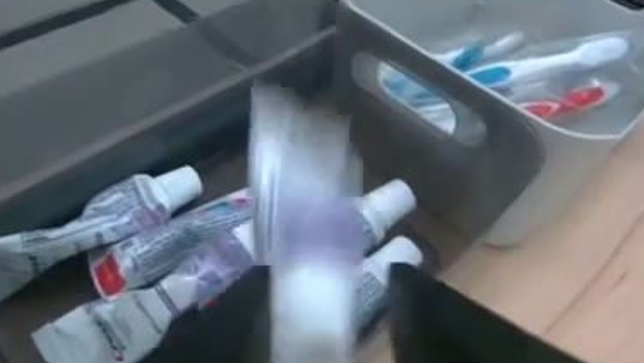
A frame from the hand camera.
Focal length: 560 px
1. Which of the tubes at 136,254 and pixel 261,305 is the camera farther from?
the tubes at 136,254
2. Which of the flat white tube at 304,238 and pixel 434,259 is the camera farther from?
pixel 434,259
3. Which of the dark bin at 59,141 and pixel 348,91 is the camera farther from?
pixel 348,91
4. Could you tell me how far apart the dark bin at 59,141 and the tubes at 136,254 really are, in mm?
66 mm
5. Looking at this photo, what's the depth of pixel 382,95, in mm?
257 mm
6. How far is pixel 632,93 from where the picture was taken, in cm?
32.1 cm
